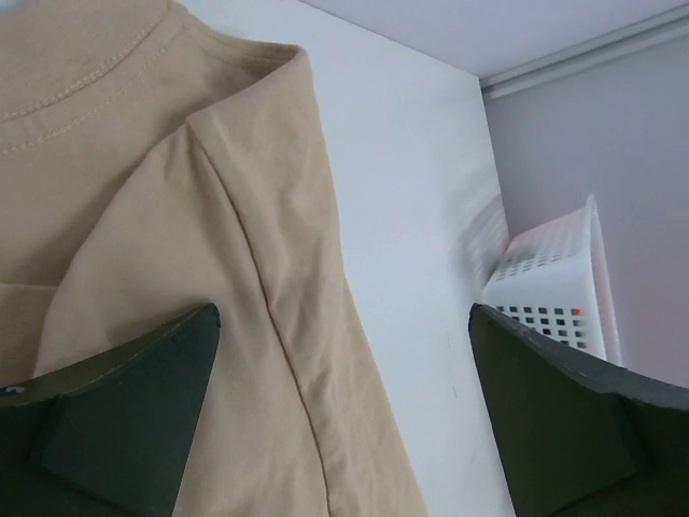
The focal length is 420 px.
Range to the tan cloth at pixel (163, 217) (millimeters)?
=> Maybe 145 millimeters.
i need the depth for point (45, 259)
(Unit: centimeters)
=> Roughly 11.4 centimeters from the viewpoint.
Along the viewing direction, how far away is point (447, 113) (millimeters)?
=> Close to 420 millimeters.
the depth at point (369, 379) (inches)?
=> It's roughly 9.1 inches from the lens.
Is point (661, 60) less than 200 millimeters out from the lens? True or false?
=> False
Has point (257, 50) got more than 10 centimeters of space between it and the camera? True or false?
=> True
